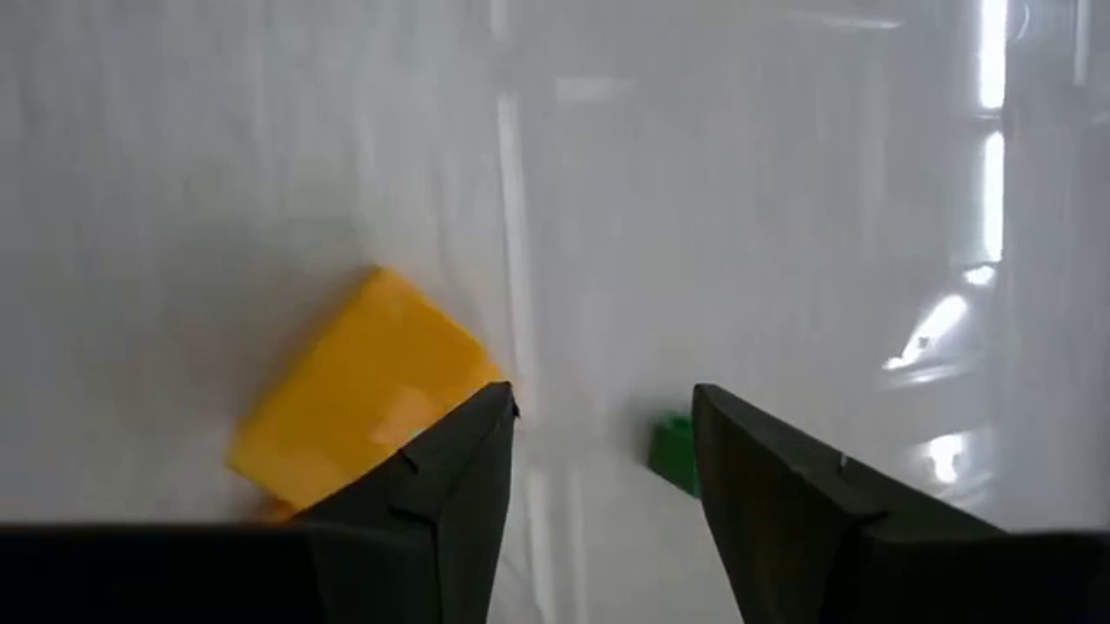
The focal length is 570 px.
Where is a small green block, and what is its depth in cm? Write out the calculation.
Position in the image: (675, 451)
Endpoints: (666, 414), (674, 484)
Size in the image = √((674 - 666)² + (484 - 414)²) = 70 px
True size ≈ 2.7 cm
Depth = focal length × true size / size in the image = 570 × 2.7 / 70 = 22.0 cm
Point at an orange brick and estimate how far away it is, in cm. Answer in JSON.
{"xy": [359, 396], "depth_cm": 15.5}
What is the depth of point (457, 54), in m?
0.191
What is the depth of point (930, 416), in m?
0.289
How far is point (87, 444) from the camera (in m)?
0.161
